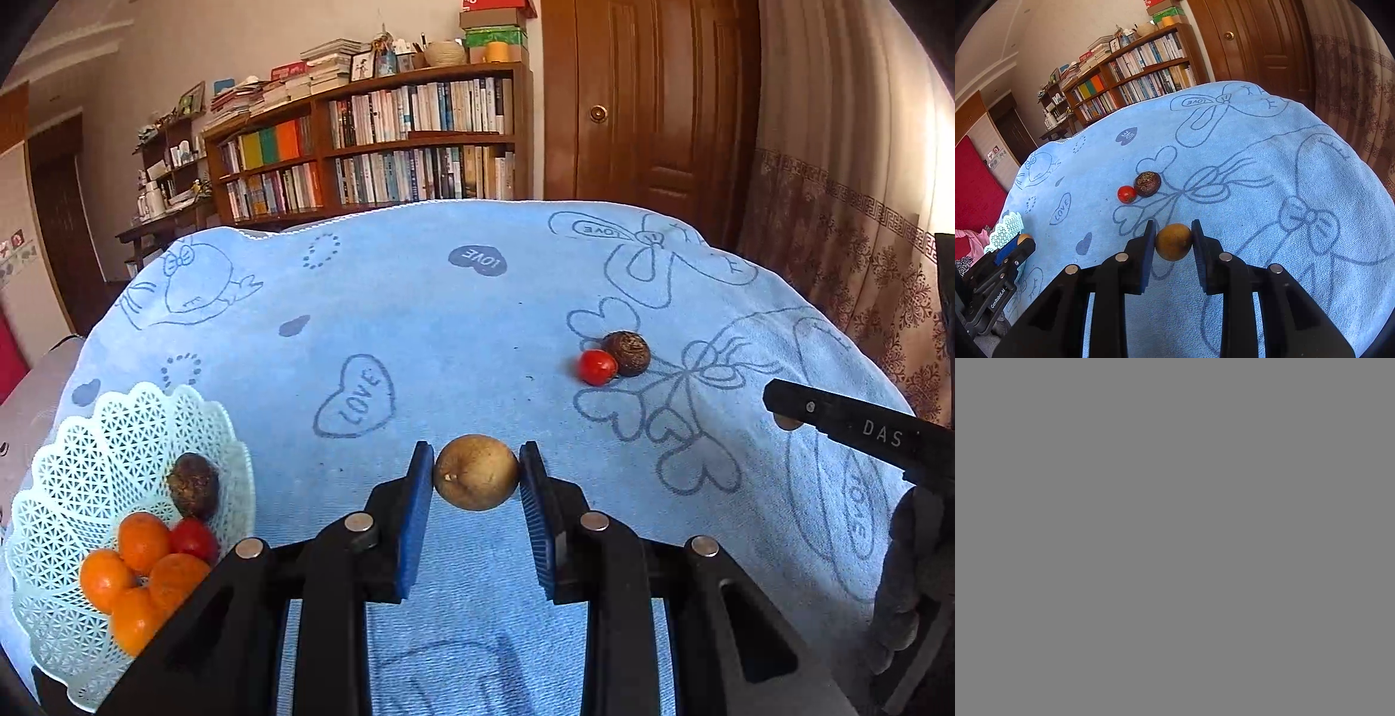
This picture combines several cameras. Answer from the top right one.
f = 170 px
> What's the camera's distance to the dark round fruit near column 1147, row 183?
about 23 cm
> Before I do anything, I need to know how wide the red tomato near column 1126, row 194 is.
about 3 cm
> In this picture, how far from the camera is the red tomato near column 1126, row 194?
about 23 cm
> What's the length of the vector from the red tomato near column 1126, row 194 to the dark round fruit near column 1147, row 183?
about 3 cm
